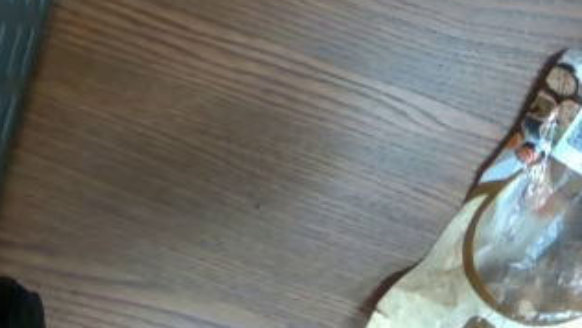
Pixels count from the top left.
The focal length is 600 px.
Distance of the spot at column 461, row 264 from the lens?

37.2 centimetres

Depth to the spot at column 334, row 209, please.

37.9 centimetres

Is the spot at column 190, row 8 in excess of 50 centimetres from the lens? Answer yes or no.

no

